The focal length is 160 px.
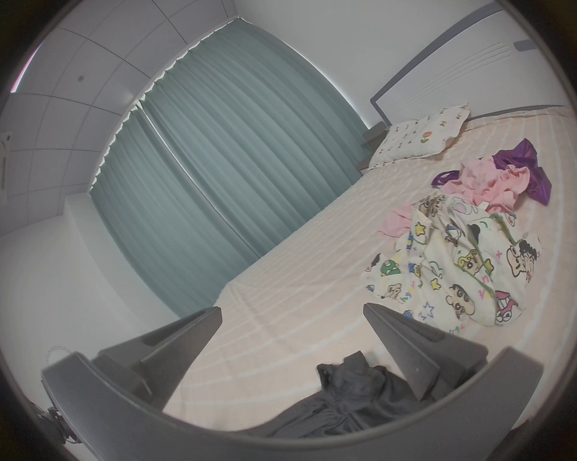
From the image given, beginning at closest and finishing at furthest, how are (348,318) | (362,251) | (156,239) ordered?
(348,318) < (362,251) < (156,239)

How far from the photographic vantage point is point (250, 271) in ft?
3.72

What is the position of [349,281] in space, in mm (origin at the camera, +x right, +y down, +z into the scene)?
(160, 130, 377)

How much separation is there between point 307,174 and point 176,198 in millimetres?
1398

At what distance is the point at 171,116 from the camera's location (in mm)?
1198

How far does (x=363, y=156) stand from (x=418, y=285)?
1.60 m

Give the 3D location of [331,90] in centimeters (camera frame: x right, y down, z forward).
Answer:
(44.0, -142.9, 122.0)

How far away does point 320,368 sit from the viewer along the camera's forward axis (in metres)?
0.21

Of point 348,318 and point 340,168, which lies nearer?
point 348,318

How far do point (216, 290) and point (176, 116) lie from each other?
204.7 centimetres

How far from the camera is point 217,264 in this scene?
1.64 meters

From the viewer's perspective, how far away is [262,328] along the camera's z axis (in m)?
0.45

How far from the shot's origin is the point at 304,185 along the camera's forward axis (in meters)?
1.45

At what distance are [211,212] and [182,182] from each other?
46.1 cm

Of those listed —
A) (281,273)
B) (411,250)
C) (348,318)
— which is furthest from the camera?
(281,273)

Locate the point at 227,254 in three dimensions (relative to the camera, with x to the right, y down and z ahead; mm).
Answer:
(-645, 249, 1605)

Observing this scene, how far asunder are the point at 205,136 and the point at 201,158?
236 mm

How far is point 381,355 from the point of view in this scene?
0.18 m

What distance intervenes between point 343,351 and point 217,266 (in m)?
1.68

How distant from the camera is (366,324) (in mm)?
247

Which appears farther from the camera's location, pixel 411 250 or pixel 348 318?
pixel 348 318

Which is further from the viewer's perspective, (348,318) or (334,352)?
(348,318)

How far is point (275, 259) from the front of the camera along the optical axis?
0.96 m
